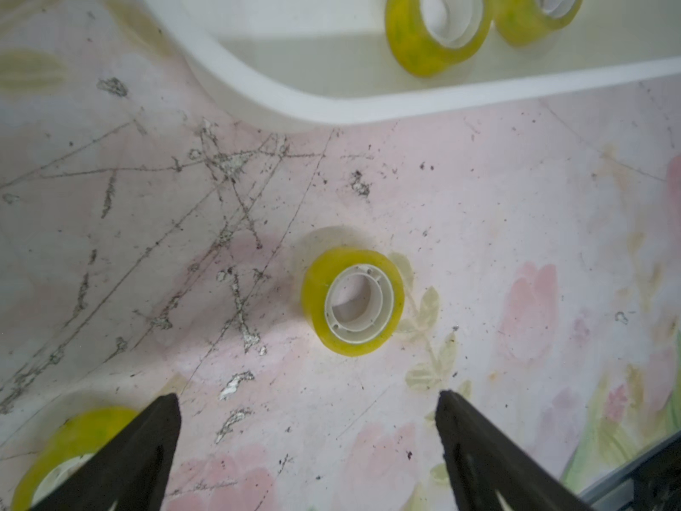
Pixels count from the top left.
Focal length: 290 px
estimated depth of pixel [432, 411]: 19.0 cm.
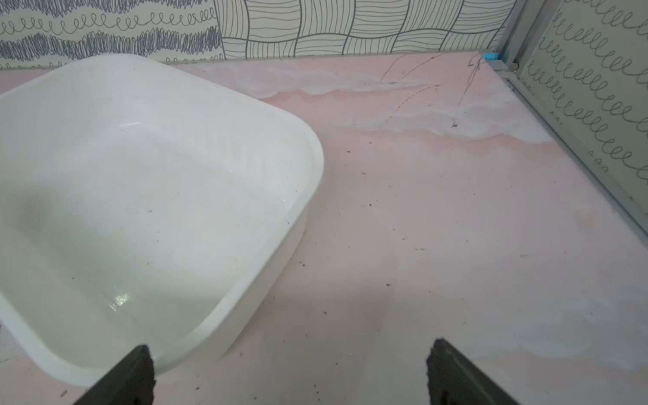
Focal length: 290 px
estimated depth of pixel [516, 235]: 22.4 cm.
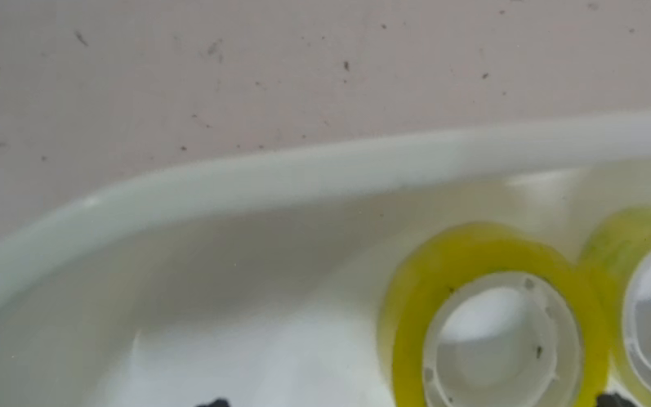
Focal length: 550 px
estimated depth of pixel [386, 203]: 12.6 cm.
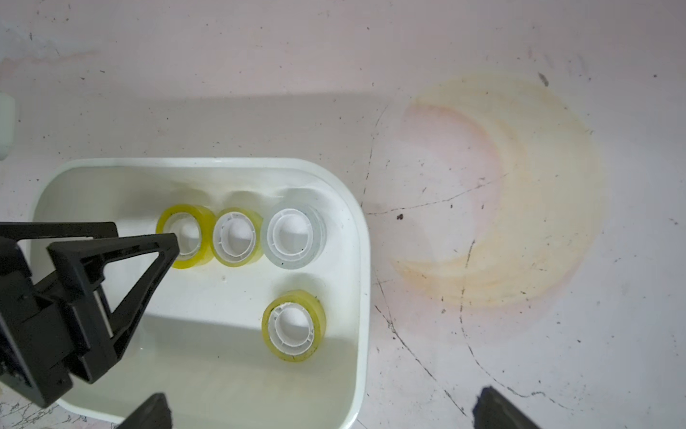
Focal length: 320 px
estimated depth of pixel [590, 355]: 22.0 cm.
